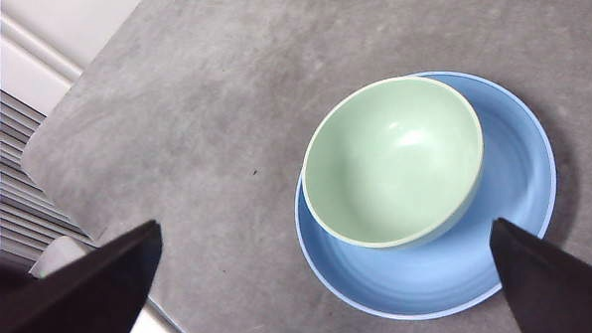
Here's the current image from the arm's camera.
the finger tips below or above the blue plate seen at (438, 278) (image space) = above
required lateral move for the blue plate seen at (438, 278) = right
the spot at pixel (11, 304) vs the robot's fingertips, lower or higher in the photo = lower
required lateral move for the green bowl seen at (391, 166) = right
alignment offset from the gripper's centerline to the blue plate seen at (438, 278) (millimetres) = right: 77 / down: 138
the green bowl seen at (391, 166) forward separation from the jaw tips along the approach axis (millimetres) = 231
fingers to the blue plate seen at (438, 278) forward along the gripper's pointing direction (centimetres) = 15
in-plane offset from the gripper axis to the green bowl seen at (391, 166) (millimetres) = right: 55 / down: 94
